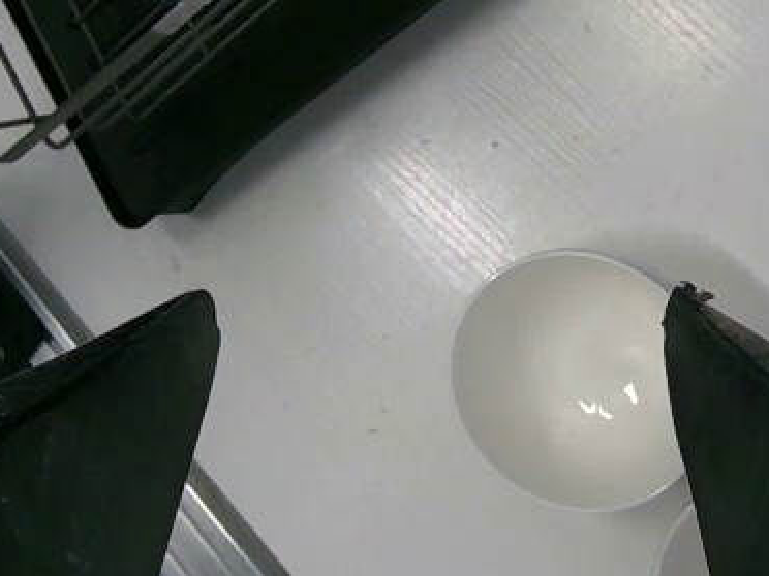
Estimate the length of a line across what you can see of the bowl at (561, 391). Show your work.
Actual size ≈ 11.8 cm
Edge pixels: (551, 252), (576, 509)
Size in the image = sqrt((576 - 551)^2 + (509 - 252)^2) = 258 px
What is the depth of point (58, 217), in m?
0.544
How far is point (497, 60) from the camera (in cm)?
43.0
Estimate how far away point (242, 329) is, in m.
0.497
